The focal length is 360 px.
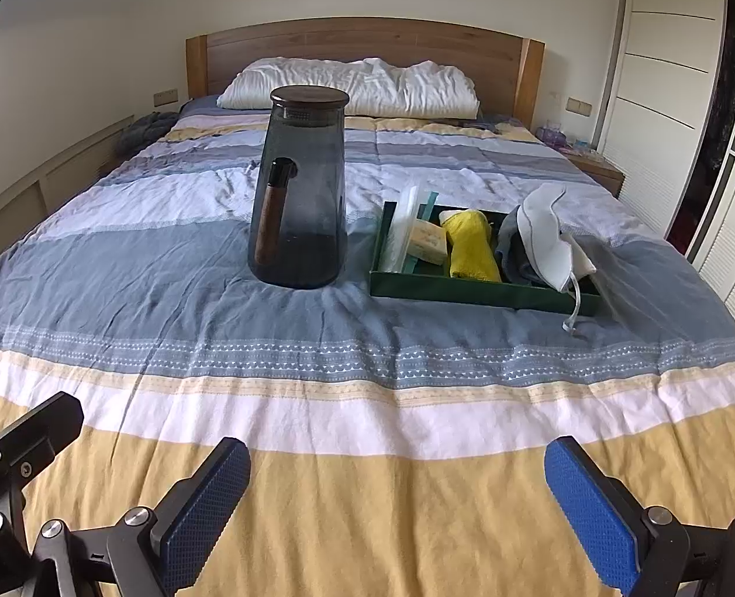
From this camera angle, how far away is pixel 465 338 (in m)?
0.383

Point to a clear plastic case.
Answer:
[405,226]

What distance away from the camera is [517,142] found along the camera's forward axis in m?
1.148

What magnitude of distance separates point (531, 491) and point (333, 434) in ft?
0.573

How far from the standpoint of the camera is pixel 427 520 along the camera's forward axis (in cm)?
23.4

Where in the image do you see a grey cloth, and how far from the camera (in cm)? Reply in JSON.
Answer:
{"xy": [512, 247], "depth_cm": 46.6}

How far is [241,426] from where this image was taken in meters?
0.292

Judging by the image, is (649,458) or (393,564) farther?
(649,458)

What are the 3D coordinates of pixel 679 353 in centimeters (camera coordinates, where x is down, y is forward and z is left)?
(6.1, 35.7, -42.4)

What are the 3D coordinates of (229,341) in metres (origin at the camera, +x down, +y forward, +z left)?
(0.044, 0.375, 0.151)

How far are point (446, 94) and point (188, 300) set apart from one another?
1216 millimetres

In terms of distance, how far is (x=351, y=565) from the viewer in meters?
0.207

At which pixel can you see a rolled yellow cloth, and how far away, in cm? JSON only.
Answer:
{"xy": [471, 247], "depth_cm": 46.4}

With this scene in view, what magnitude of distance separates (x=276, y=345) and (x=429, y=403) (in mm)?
167

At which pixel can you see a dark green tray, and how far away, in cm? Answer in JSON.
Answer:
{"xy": [474, 289], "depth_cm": 41.9}

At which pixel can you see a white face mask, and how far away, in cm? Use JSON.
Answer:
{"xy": [547, 241], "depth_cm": 43.1}

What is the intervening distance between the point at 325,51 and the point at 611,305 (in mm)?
1686

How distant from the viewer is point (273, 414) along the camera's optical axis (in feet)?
0.996

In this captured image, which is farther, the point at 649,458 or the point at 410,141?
the point at 410,141

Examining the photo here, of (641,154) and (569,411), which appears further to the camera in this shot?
(641,154)

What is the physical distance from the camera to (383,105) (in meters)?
1.255

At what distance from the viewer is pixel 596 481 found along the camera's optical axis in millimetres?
73

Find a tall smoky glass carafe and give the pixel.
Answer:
(302, 188)
